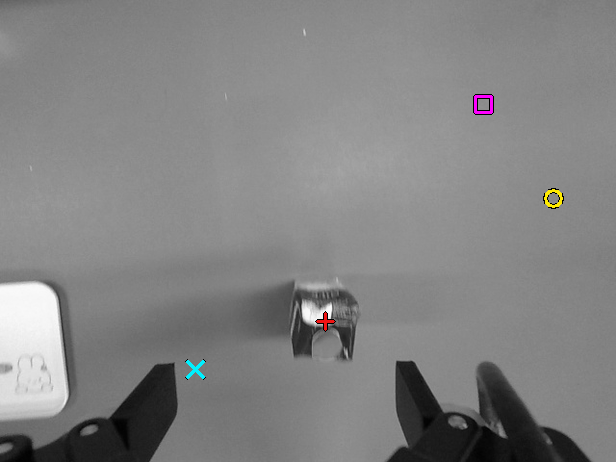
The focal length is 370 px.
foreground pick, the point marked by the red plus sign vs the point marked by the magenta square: The point marked by the red plus sign
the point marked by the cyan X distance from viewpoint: 60.5 cm
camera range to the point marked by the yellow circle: 59.3 cm
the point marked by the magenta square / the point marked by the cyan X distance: 62.5 cm
